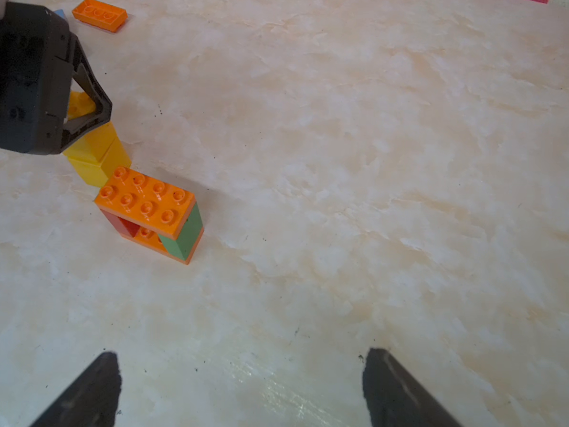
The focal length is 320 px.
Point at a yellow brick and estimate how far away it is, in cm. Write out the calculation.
Pixel: (95, 172)
Edge pixels: (79, 173), (124, 149)
Span in pixels = √((124 − 79)² + (173 − 149)²) = 51 px
Physical span ≈ 3.9 cm
Depth = focal length × physical span ÷ span in pixels = 320 × 3.9 ÷ 51 = 24.5 cm
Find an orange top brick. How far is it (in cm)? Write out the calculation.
Pixel: (149, 202)
Edge pixels: (106, 183), (186, 218)
Span in pixels = √((186 − 106)² + (218 − 183)²) = 87 px
Physical span ≈ 6.3 cm
Depth = focal length × physical span ÷ span in pixels = 320 × 6.3 ÷ 87 = 23.2 cm
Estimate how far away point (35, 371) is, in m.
0.23
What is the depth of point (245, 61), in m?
0.38
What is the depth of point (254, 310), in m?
0.24
